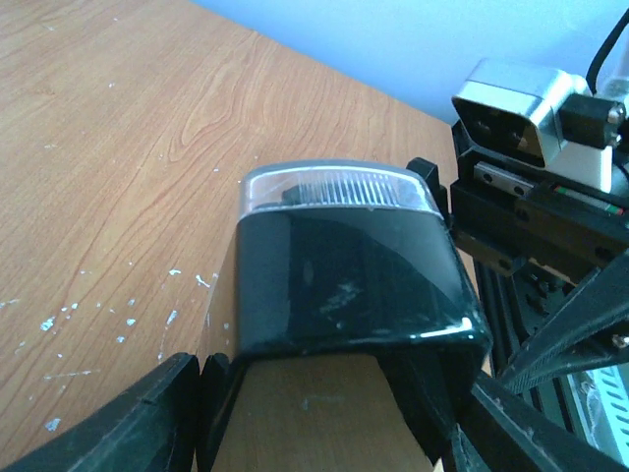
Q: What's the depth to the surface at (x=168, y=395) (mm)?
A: roughly 69 millimetres
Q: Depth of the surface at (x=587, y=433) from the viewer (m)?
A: roughly 0.316 metres
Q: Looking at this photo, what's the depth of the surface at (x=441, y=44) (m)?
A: roughly 0.565 metres
